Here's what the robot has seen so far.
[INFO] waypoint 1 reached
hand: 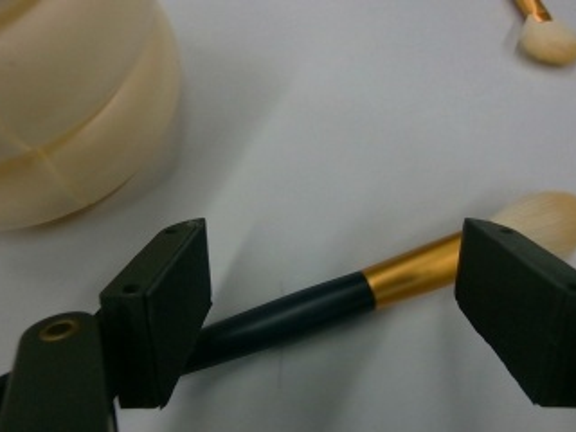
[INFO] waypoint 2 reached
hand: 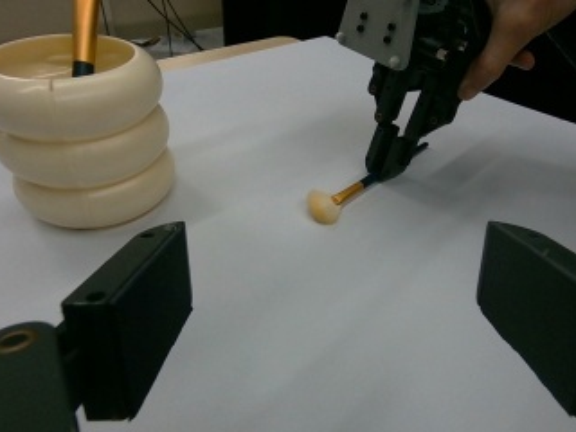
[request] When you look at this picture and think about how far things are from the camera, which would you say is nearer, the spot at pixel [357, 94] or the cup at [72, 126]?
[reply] cup at [72, 126]
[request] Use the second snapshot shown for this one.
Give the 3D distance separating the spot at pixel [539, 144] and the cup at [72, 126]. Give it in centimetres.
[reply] 42.3
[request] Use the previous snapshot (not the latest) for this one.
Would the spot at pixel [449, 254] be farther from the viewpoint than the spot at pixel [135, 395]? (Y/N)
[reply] Y
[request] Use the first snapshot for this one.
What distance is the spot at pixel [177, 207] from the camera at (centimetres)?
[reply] 13.2
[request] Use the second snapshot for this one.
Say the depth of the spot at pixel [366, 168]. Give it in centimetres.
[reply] 32.7
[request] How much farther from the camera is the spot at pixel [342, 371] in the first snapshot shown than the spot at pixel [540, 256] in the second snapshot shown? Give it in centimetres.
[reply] 3.8
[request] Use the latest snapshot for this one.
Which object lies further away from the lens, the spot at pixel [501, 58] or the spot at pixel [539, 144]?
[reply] spot at pixel [539, 144]
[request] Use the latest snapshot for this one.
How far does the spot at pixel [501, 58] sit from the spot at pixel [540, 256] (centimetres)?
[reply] 20.3
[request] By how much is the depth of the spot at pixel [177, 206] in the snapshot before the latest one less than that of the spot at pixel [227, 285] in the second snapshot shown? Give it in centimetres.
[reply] 10.2
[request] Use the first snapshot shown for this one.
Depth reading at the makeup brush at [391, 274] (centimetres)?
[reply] 11.6
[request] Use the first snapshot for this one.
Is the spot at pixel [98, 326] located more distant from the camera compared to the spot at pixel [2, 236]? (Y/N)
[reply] N
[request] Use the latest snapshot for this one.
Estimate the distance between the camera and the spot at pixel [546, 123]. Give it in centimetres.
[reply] 44.0
